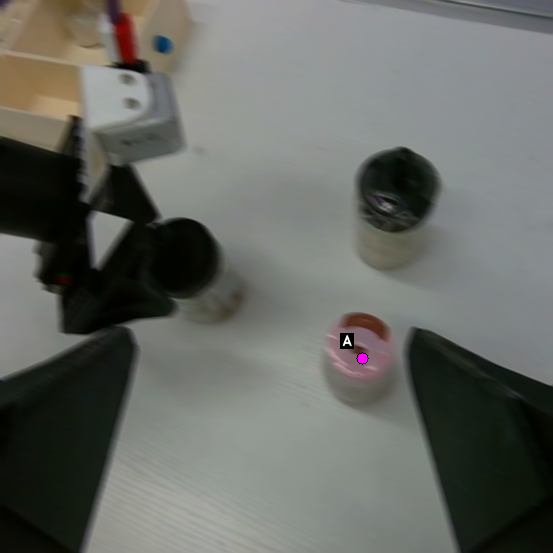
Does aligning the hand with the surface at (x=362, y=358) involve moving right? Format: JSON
{"value": true}

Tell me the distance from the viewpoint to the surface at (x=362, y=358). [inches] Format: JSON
{"value_in": 12.2}

